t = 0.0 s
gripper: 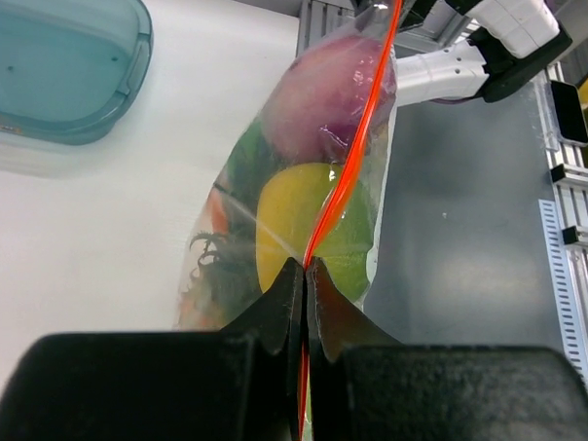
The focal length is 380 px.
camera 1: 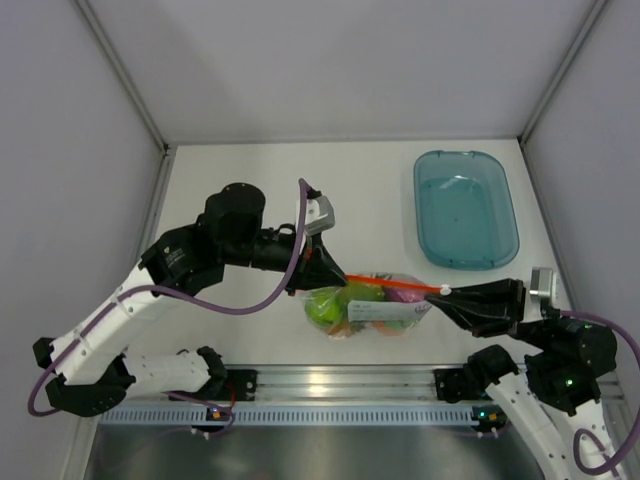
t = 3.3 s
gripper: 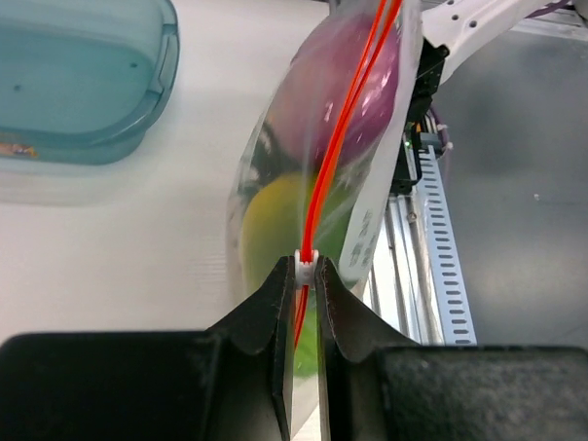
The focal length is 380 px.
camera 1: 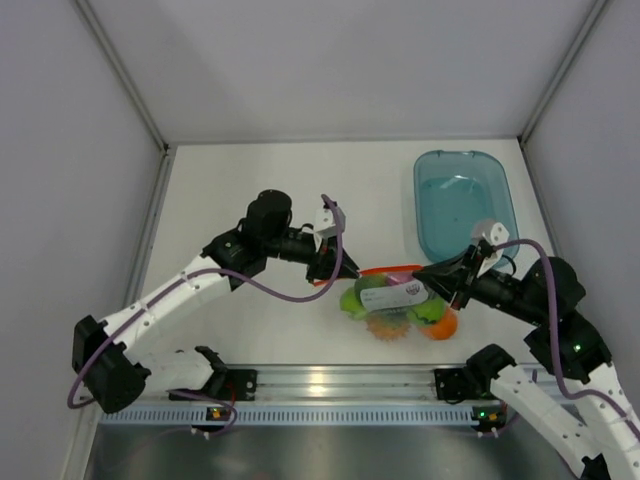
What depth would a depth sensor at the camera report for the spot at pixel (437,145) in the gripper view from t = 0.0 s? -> 66.5cm
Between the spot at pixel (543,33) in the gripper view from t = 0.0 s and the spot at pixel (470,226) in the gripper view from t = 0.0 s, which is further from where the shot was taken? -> the spot at pixel (470,226) in the gripper view from t = 0.0 s
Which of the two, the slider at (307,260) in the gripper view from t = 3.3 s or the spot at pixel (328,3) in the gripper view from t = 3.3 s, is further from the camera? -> the spot at pixel (328,3) in the gripper view from t = 3.3 s
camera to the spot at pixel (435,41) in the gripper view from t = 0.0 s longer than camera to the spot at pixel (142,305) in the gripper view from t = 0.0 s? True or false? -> true
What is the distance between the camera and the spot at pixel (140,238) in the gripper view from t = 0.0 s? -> 49.8cm
